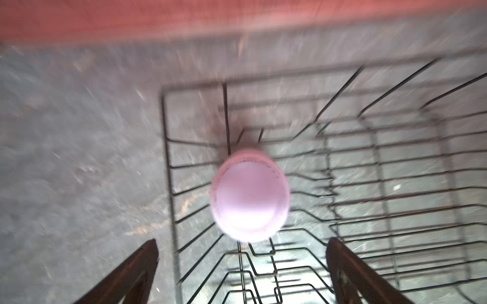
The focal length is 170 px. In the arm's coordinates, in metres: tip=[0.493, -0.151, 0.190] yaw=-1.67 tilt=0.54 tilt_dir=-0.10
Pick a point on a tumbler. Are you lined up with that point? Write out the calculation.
Tumbler: pixel (249, 199)
Where the gripper would land: (241, 226)
Gap right in the picture: about 0.005 m
Gap up in the picture: about 0.019 m
Picture right, in the arm's axes = (cos(yaw), sin(yaw)) = (cos(-1.67), sin(-1.67)) = (-0.099, -0.995)
Picture up, in the arm's axes = (-sin(yaw), cos(yaw)) = (0.995, -0.099)
Move = gap right * picture right + gap up * picture up = 0.005 * (-0.099, -0.995) + 0.019 * (0.995, -0.099) = (0.018, -0.007) m
Goal = tip + move = (0.493, -0.151) + (0.018, -0.007) = (0.511, -0.158) m
Distance to move = sqrt(0.018^2 + (-0.007)^2) = 0.019 m
Lined up (within 0.02 m)? 0.019 < 0.02, so yes
